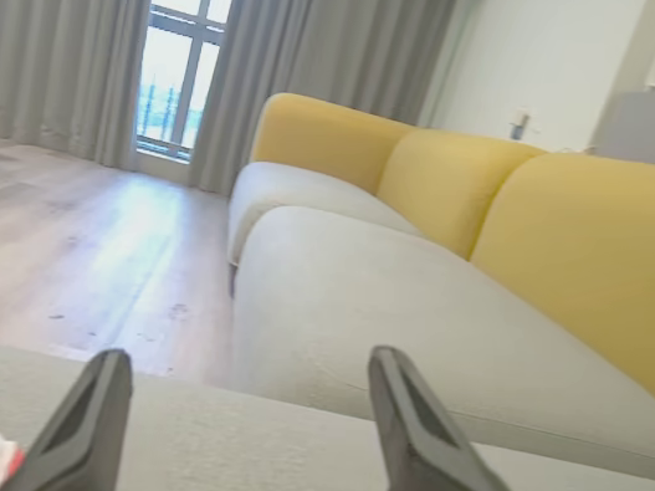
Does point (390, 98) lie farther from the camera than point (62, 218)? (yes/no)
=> Yes
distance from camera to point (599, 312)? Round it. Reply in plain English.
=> Its depth is about 1.2 meters.
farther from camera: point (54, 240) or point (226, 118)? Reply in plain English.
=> I think point (226, 118).
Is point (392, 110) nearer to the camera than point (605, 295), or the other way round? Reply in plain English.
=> Point (605, 295) is nearer the lens.
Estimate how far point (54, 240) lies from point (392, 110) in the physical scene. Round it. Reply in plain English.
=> Estimated: 2.4 meters.
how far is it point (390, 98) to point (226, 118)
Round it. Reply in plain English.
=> Straight line: 1.0 meters.
